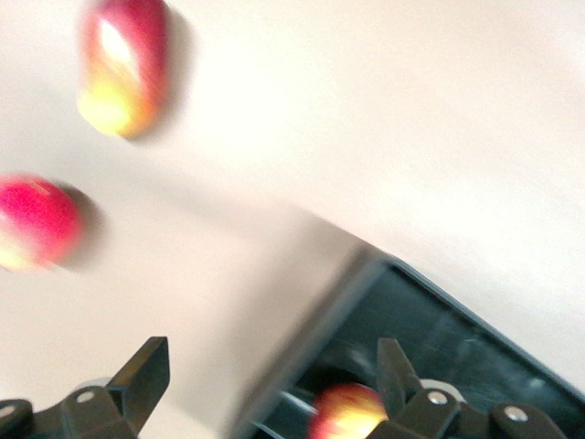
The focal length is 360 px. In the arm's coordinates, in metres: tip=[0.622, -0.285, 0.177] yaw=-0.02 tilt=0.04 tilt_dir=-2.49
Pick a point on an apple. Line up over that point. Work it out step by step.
Apple: at (39, 215)
Spot straight below the gripper: (290, 267)
Gap right in the picture ≈ -0.203 m
Gap up in the picture ≈ 0.057 m
Picture right, in the arm's axes = (cos(yaw), sin(yaw)) = (cos(-0.02), sin(-0.02)) = (1.000, -0.020)
Picture up, in the arm's axes = (-sin(yaw), cos(yaw)) = (0.020, 1.000)
Move = gap right × picture right + gap up × picture up = -0.203 × (1.000, -0.020) + 0.057 × (0.020, 1.000) = (-0.202, 0.061) m
Target = tip + move = (0.622, -0.285) + (-0.202, 0.061) = (0.420, -0.224) m
Distance to move = √((-0.202)² + 0.061²) = 0.211 m
Lined up before the move (within 0.02 m)? 0.211 ≥ 0.02, so no
